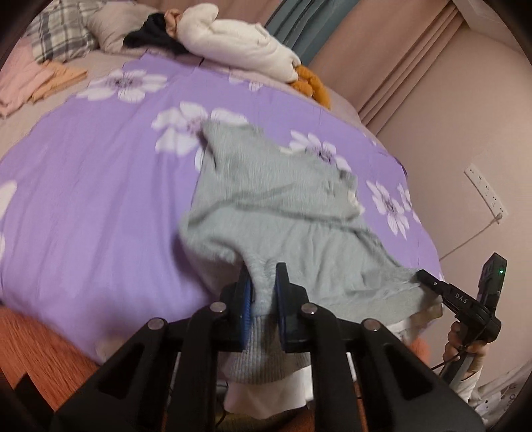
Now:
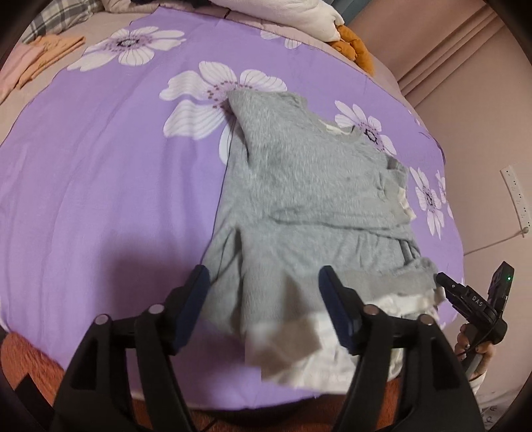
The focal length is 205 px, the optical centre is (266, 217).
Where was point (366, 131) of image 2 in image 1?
[320, 154]
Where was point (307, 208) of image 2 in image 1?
[259, 196]
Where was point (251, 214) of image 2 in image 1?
[217, 198]
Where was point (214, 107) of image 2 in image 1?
[191, 135]
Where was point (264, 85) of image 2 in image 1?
[230, 121]
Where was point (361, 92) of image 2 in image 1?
[316, 122]
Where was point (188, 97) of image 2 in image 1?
[172, 126]
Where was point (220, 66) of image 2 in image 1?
[195, 106]
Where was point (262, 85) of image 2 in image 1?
[229, 121]
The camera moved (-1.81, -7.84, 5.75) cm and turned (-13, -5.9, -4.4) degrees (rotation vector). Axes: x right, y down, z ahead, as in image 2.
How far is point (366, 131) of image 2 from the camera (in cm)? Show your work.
Match in image 1: (320, 154)
Lens distortion: too large to triangulate
Depth by eye ≈ 42.7 cm
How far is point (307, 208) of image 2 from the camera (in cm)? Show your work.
Match in image 1: (259, 196)
Lens distortion: small
With the camera's turn undone = (259, 196) rotated by (13, 5.9, 4.4) degrees = (284, 147)
Disparity in y = 147 - 208 = -61 px
Pixels from centre = 147 - 217 = -70 px
Depth = (focal length * move down - pixels from centre * move ahead) / disparity = (205 * (-7.84) - (-70) * 5.75) / (-61) = (-1607.2 - (-402.5)) / (-61) = -1204.7 / (-61) = 19.7 cm
